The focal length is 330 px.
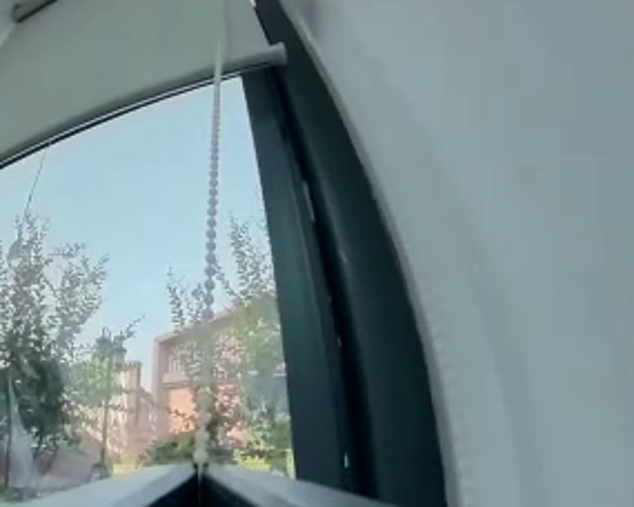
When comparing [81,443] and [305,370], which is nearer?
[305,370]

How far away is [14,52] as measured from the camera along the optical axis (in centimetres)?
54.5

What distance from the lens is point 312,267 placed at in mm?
269

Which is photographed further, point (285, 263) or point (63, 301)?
point (63, 301)

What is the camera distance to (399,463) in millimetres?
165

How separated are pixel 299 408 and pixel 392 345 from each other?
0.245ft

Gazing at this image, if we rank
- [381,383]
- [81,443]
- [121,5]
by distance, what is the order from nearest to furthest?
[381,383] → [81,443] → [121,5]

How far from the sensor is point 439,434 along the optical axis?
17.2cm

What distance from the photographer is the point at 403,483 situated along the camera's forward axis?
15.9 centimetres

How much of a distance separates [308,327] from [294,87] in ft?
0.778

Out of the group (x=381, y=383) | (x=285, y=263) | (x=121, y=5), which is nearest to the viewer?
(x=381, y=383)

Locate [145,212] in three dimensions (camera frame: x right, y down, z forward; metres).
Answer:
(-0.275, -0.075, 0.504)

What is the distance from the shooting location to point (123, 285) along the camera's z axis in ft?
1.520

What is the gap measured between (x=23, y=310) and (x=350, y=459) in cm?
59.6

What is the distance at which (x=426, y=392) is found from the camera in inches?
7.24

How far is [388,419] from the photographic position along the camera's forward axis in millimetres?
177

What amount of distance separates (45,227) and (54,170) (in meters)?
0.135

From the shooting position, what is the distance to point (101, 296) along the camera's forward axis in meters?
0.455

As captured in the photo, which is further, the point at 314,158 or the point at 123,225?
the point at 123,225

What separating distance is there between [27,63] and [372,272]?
2.549ft

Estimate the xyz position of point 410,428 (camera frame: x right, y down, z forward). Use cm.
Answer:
(5.5, 9.1, 17.4)

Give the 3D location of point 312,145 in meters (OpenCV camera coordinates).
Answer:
(-0.001, -0.090, 0.287)
